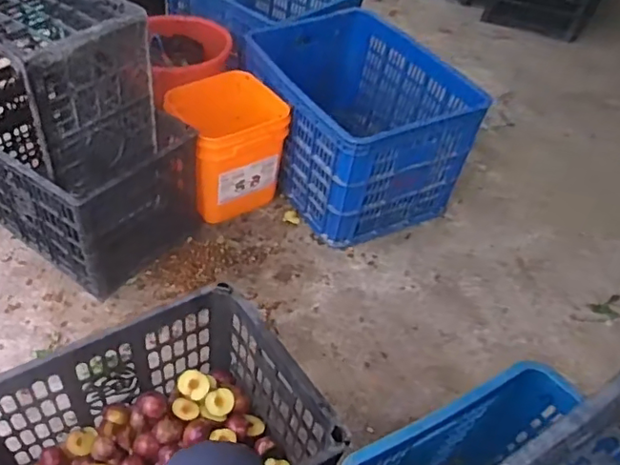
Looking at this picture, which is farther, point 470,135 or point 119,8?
point 470,135

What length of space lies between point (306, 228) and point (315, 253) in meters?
0.099

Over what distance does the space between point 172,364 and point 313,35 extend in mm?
1013

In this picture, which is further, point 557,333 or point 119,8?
point 557,333

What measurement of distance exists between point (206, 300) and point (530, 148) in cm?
170.0

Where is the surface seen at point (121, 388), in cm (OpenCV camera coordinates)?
(-32.5, 26.8, 89.3)

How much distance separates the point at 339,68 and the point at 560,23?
112.7 centimetres

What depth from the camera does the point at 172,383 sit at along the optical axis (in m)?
0.944

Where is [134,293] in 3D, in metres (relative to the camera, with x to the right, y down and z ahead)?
(-0.402, 0.137, 1.222)

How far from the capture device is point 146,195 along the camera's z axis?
1.438 meters

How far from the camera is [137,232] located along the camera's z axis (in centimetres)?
144.5

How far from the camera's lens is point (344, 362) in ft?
3.886

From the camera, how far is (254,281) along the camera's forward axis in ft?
4.296

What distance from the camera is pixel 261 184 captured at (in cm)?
148.5

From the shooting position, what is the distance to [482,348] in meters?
1.227

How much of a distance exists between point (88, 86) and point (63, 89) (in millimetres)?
60

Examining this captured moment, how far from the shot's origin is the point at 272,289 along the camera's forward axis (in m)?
1.303

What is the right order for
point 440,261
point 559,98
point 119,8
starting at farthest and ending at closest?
point 559,98, point 440,261, point 119,8

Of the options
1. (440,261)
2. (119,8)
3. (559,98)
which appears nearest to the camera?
(119,8)

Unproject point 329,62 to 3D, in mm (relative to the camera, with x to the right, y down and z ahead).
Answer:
(34, -436, 1600)

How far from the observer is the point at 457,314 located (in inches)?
51.96

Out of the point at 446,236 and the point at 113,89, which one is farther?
the point at 446,236

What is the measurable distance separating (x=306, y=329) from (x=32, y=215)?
74.9cm
